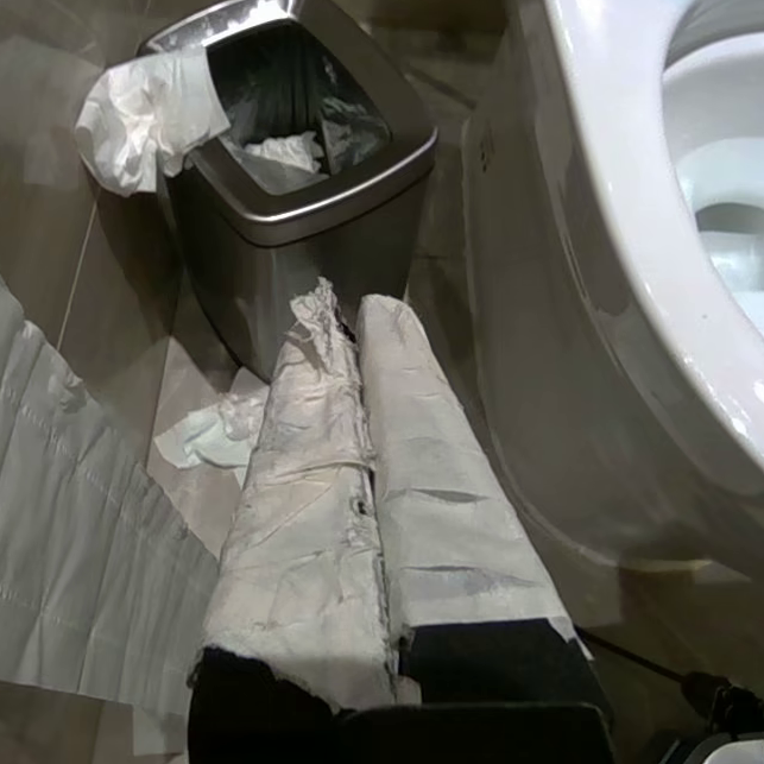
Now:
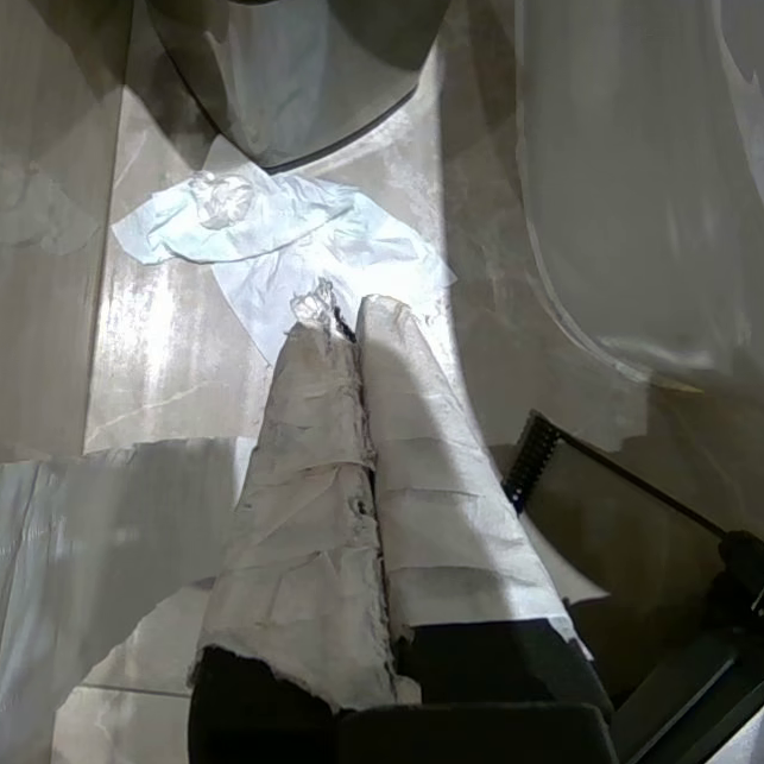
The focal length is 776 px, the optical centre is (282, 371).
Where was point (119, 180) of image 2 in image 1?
[162, 404]
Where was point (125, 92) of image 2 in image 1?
[171, 340]
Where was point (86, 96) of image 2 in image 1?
[144, 340]
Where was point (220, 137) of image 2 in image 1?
[243, 368]
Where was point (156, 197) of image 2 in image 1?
[191, 415]
